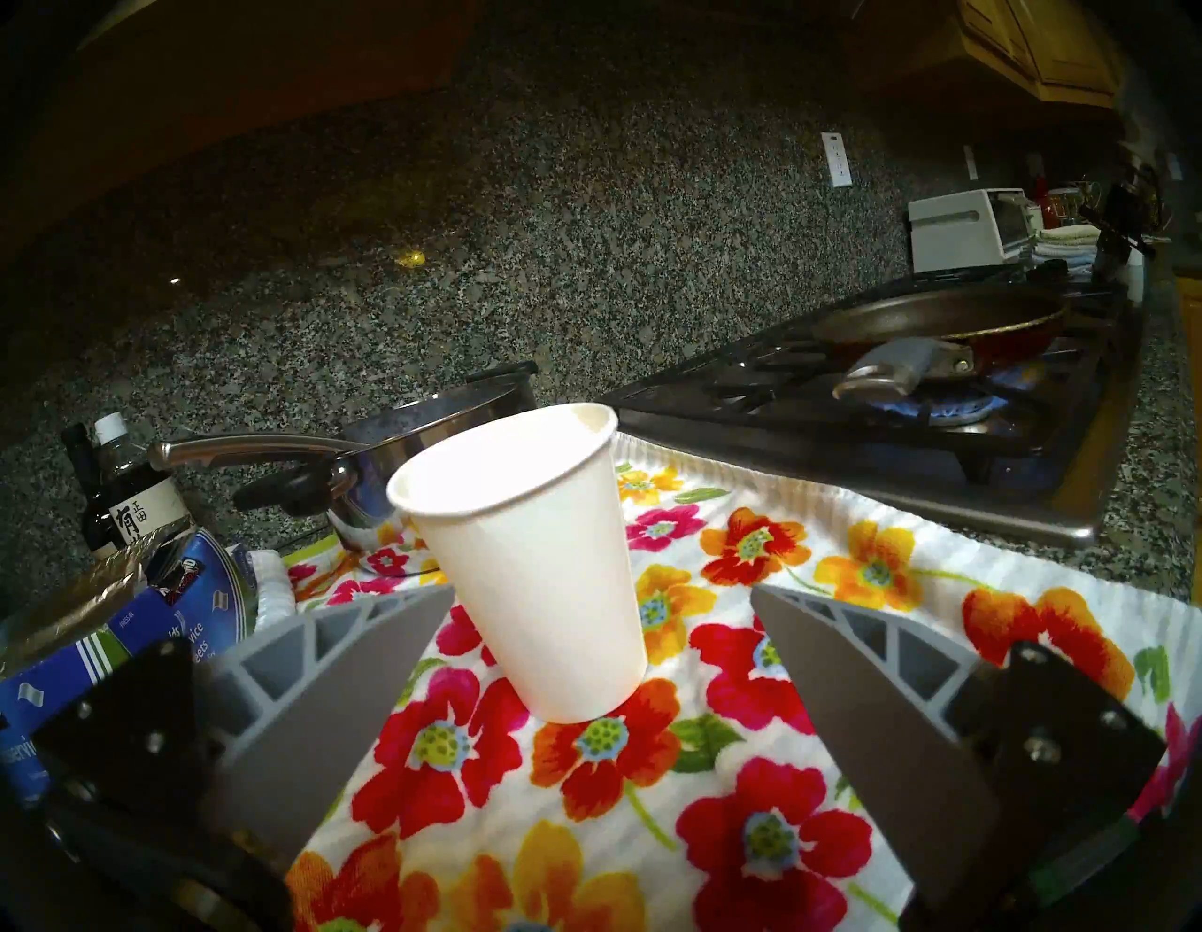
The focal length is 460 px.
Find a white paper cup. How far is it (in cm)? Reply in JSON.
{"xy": [530, 553], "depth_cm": 13.3}
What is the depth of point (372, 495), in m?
0.300
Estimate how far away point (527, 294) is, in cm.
59.0
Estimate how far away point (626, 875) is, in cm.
11.3
